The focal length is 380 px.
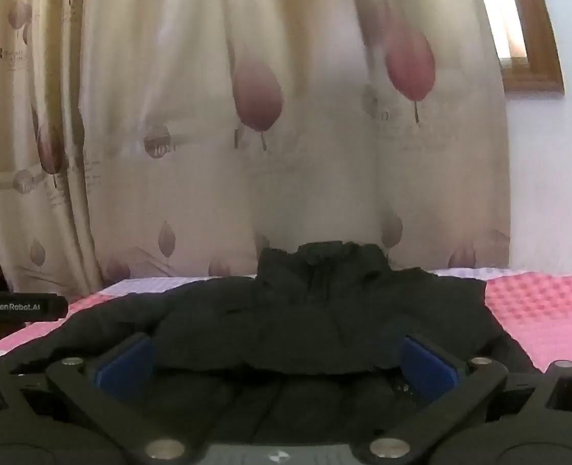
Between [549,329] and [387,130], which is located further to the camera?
[387,130]

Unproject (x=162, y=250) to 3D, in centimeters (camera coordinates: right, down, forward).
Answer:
(-29.5, 4.1, 88.0)

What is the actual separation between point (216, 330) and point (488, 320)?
320mm

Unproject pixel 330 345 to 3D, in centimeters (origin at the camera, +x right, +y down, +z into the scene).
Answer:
(4.8, 12.0, 39.3)

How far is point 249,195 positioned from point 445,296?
0.42 meters

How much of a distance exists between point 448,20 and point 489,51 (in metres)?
0.09

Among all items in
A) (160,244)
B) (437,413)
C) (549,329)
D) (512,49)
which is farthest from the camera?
(160,244)

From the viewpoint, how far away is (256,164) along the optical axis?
2.263 feet

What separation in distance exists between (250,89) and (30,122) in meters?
0.75

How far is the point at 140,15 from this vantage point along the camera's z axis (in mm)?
719

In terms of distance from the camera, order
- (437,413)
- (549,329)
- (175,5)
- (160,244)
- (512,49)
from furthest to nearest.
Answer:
(160,244)
(175,5)
(512,49)
(549,329)
(437,413)

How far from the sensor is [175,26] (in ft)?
2.30

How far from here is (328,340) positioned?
402mm

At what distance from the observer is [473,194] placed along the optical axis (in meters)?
0.60

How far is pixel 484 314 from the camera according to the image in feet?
1.25

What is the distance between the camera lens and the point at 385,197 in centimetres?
65.1

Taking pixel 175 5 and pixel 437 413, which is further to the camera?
pixel 175 5

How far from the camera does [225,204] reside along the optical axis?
2.576ft

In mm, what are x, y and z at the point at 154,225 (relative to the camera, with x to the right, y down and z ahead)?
(-310, -19, 861)

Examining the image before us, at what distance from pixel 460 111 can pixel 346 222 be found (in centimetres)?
28.7

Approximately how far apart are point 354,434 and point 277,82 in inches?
21.90

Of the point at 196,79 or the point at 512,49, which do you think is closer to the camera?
the point at 512,49

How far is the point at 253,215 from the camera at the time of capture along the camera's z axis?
74.4cm
